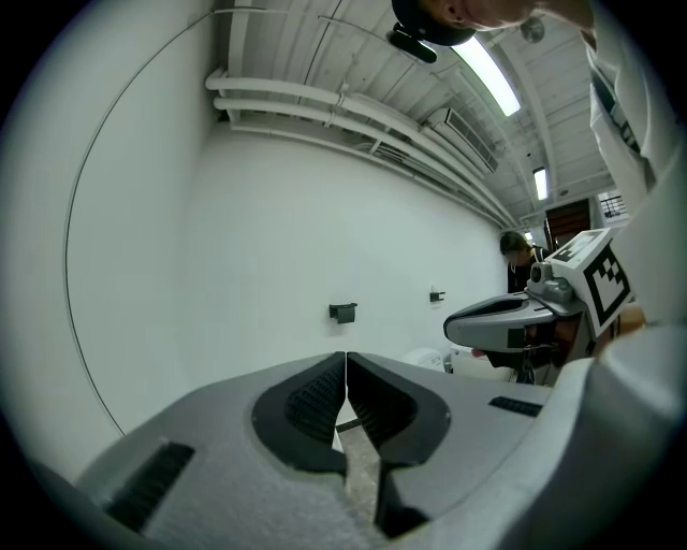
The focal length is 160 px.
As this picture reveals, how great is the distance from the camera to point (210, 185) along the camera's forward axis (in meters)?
0.887

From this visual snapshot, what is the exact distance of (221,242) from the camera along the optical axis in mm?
901

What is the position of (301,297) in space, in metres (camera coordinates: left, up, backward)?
(0.272, -0.154, -1.074)

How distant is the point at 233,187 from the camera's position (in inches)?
37.62

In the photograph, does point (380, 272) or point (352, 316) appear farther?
point (380, 272)

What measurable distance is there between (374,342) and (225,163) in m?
1.833

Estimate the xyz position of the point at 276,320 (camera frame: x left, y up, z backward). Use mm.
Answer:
(421, -301, -991)

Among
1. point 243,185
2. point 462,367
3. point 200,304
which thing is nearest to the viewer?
point 200,304

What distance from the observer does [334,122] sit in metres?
1.018

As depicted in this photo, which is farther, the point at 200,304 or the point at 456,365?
the point at 456,365

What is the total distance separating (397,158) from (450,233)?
119.0cm

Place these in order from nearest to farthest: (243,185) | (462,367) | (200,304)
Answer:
(200,304)
(243,185)
(462,367)

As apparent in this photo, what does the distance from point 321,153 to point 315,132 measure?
27.6cm

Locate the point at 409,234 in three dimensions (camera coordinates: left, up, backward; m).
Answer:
(-0.698, 0.406, -1.567)

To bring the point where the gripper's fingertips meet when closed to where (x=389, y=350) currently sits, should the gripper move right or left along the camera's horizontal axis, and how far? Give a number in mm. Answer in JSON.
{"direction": "right", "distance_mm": 407}

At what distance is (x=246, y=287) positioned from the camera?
0.941 m

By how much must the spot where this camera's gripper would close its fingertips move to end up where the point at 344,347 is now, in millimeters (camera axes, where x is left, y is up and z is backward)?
(-12, -494, -1040)

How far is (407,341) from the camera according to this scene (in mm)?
1397

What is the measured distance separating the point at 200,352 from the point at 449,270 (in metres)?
2.508

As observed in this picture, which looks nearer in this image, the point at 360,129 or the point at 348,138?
the point at 360,129

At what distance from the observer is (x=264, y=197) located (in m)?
1.042

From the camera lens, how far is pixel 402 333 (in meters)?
1.382

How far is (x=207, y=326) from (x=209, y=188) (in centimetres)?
93.7

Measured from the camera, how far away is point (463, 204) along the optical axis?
2.271m

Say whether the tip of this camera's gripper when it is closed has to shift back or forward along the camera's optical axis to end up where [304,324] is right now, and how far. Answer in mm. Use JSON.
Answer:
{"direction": "forward", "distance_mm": 949}

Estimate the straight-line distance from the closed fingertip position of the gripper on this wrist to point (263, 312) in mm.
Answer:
1011

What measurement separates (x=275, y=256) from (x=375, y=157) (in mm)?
1350
